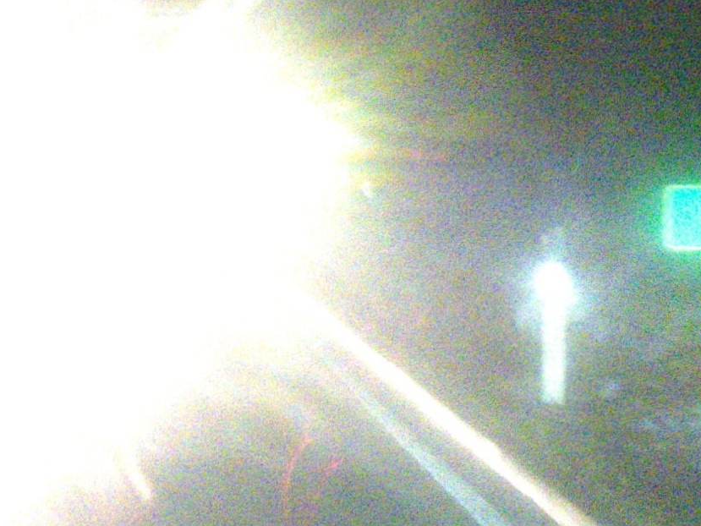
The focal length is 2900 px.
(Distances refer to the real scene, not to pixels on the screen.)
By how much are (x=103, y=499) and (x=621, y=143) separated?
150 inches

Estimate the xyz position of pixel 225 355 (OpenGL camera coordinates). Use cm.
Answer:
(-287, -211, -6645)

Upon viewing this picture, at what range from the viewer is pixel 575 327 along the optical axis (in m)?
17.3

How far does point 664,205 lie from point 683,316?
0.60m

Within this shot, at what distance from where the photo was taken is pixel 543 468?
1566 cm

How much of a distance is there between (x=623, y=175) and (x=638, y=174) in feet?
0.27

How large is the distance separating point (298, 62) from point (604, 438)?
51460mm

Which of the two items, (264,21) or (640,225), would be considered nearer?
(640,225)

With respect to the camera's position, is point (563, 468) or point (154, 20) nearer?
point (563, 468)

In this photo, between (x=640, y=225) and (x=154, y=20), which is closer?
(x=640, y=225)

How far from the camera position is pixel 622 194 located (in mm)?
15661

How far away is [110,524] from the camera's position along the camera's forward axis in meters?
12.6

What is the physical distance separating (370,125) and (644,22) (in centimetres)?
5087

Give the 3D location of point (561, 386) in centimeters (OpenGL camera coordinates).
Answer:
(126, -73, -1736)

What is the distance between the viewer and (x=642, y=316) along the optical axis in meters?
15.8

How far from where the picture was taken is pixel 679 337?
51.6 feet

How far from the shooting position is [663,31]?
51.4 feet

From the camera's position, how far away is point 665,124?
15.7 m

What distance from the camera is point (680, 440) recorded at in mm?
15693

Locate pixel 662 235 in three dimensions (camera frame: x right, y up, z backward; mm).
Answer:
(1678, 147, -15736)

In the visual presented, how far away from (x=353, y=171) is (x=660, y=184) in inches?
2002
